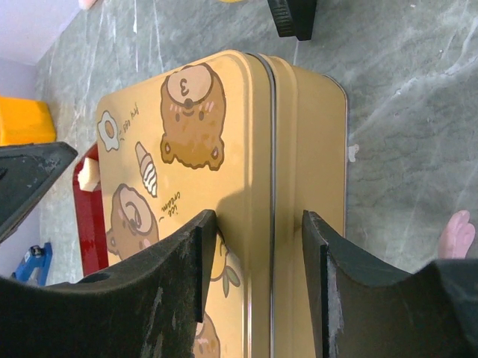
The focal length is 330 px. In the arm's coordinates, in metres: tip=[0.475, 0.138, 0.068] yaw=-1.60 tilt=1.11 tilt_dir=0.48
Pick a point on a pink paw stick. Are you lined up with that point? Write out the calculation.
Pink paw stick: pixel (454, 242)
Going straight down, the gripper lands at: (259, 218)
Gap right in the image ≈ 0.072 m
Gap up in the image ≈ -0.007 m
Image right, in the arm's axes = (cos(yaw), sin(yaw)) = (cos(-1.60), sin(-1.60)) = (-0.029, -1.000)
Image up, in the arm's axes = (-sin(yaw), cos(yaw)) = (1.000, -0.029)
Move = gap right * image right + gap up * image up = 0.072 * (-0.029, -1.000) + (-0.007) * (1.000, -0.029) = (-0.009, -0.072) m
New position = tip + move = (0.475, 0.138) + (-0.009, -0.072) = (0.466, 0.066) m
Length of the move = sqrt((-0.009)^2 + (-0.072)^2) = 0.073 m
Lined up (within 0.02 m)? 0.073 >= 0.02, so no
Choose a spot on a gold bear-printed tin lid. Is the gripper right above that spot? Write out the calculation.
Gold bear-printed tin lid: pixel (184, 123)
Going straight down, the gripper lands at: (259, 218)
Gap right in the image ≈ -0.039 m
Gap up in the image ≈ 0.047 m
Image right, in the arm's axes = (cos(yaw), sin(yaw)) = (cos(-1.60), sin(-1.60)) = (-0.029, -1.000)
Image up, in the arm's axes = (-sin(yaw), cos(yaw)) = (1.000, -0.029)
Move = gap right * image right + gap up * image up = -0.039 * (-0.029, -1.000) + 0.047 * (1.000, -0.029) = (0.048, 0.038) m
New position = tip + move = (0.475, 0.138) + (0.048, 0.038) = (0.523, 0.176) m
Length of the move = sqrt(0.048^2 + 0.038^2) = 0.061 m
Lined up (within 0.02 m)? 0.061 >= 0.02, so no
